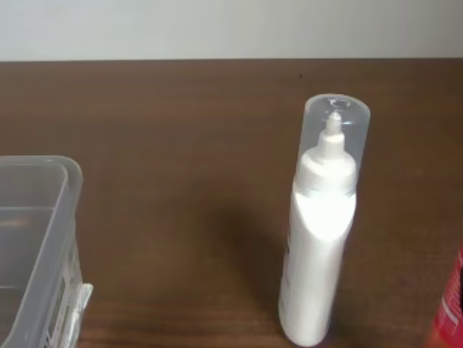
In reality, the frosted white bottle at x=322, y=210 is 2.7 centimetres wide.
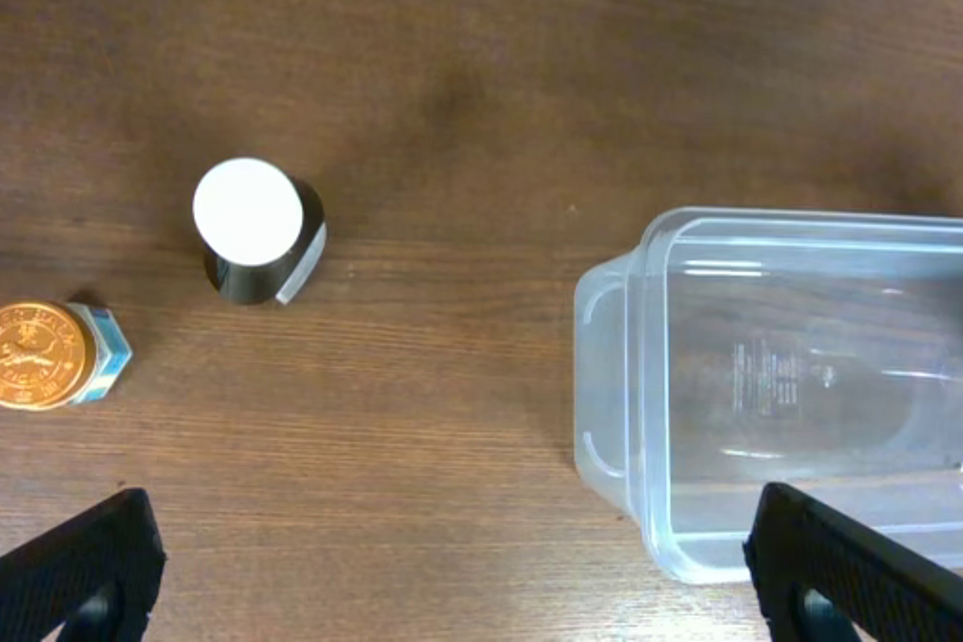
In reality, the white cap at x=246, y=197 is 3.1 centimetres wide.
